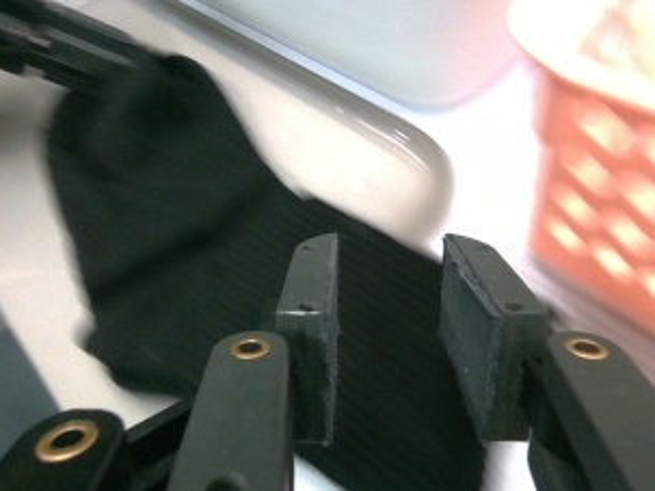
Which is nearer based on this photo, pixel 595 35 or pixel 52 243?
pixel 595 35

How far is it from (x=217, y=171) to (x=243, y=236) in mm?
37

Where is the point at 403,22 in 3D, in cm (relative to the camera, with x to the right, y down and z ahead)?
(2.8, -8.3, 17.3)

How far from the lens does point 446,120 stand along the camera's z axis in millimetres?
205

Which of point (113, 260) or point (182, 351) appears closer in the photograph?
point (182, 351)

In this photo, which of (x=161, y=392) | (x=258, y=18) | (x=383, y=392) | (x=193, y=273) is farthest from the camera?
(x=258, y=18)

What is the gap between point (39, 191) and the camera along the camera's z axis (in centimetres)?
22.8

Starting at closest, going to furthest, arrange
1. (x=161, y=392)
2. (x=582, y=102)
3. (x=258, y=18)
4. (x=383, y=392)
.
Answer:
(x=582, y=102) → (x=383, y=392) → (x=161, y=392) → (x=258, y=18)

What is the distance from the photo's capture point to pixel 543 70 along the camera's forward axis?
100 millimetres

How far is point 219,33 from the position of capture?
0.898 ft

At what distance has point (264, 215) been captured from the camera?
190 millimetres

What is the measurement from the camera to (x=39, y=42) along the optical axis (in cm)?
21.3

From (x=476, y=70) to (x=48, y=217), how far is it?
0.650 feet

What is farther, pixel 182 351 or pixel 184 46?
pixel 184 46

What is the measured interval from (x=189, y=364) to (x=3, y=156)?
0.574 feet

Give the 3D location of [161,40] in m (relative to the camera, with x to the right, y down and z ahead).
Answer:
(-0.098, -0.122, 0.282)

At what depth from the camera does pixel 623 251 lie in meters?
0.125

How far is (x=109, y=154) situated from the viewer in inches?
8.54

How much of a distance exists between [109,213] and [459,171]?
148 millimetres

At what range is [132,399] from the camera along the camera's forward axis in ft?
0.526

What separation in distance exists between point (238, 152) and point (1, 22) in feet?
0.374

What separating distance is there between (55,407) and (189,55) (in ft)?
0.635

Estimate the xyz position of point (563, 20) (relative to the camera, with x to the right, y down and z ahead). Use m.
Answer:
(0.053, -0.051, 0.103)
